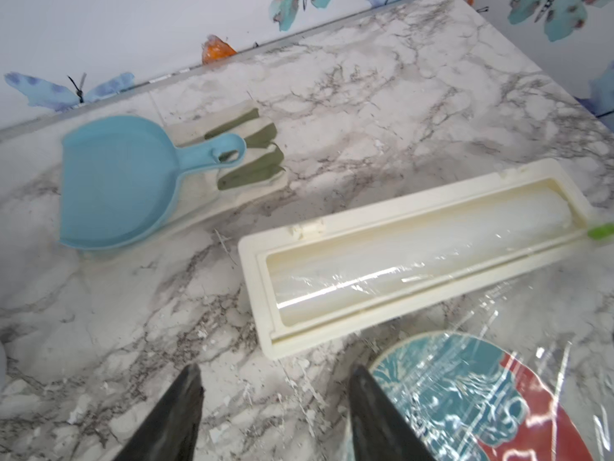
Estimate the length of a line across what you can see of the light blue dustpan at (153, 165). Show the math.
Actual span ≈ 12.4 cm
Edges: (152, 232), (154, 123)
Span in pixels = √((154 − 152)² + (232 − 123)²) = 109 px
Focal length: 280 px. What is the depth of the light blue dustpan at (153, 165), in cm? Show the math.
Distance from the camera = focal length × actual span / span in pixels = 280 × 12.4 / 109 = 31.9 cm
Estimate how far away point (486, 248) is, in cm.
26.5
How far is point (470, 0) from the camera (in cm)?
58.3
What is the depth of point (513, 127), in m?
0.423
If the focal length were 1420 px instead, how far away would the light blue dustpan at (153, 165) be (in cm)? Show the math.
Distance from the camera = focal length × actual span / span in pixels = 1420 × 12.4 / 109 = 161.5 cm
